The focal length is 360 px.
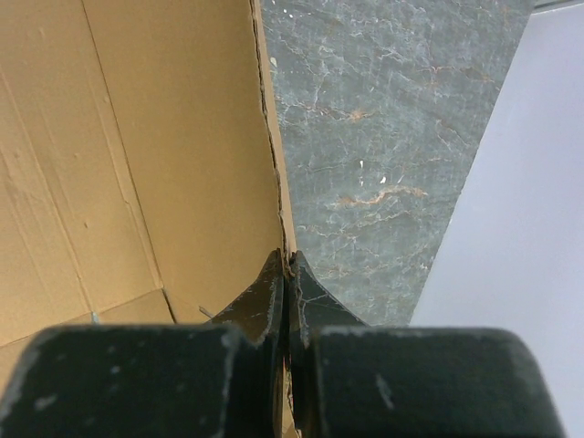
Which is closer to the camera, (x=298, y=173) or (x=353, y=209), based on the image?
(x=298, y=173)

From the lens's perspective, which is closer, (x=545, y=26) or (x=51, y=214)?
(x=51, y=214)

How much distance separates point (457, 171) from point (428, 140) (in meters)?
0.096

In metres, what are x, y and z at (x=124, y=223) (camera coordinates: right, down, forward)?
(-0.138, 0.002, 0.292)

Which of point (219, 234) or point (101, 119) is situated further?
point (101, 119)

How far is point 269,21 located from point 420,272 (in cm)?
41.7

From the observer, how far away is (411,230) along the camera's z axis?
1.703 ft

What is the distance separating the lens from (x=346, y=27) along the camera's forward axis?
1.218 feet

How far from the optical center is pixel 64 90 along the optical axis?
9.62 inches

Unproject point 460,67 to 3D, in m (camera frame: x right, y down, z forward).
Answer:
(0.236, -0.213, 0.495)

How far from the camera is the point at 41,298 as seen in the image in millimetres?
270

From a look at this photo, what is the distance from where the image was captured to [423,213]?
1.724 ft

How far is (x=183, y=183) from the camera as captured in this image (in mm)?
229

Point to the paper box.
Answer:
(164,137)

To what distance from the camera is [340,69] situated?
37.9 cm

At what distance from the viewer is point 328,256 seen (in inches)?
17.10

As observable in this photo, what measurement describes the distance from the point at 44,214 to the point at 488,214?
1.914 ft

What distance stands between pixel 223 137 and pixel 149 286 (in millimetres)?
193
